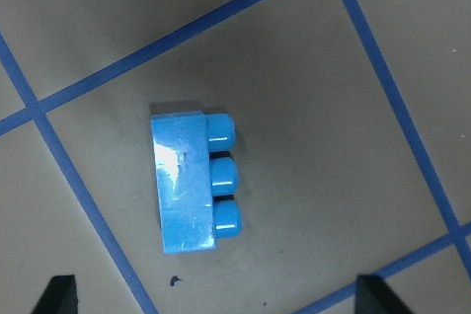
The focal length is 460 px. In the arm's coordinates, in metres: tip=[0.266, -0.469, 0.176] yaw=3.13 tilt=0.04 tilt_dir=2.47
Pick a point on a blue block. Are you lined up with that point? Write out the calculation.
Blue block: pixel (191, 177)
Where the gripper would land: (195, 174)
Offset right in the picture ≈ -0.003 m
Offset up in the picture ≈ -0.001 m
Picture right, in the arm's axes = (cos(yaw), sin(yaw)) = (cos(3.13), sin(3.13)) = (-1.000, 0.012)
Picture up, in the arm's axes = (-sin(yaw), cos(yaw)) = (-0.012, -1.000)
Move = offset right × picture right + offset up × picture up = -0.003 × (-1.000, 0.012) + (-0.001) × (-0.012, -1.000) = (0.003, 0.001) m
New position = tip + move = (0.266, -0.469) + (0.003, 0.001) = (0.269, -0.468) m
Distance to move = √(0.003² + 0.001²) = 0.003 m
Lined up (within 0.02 m)? 0.003 < 0.02, so yes
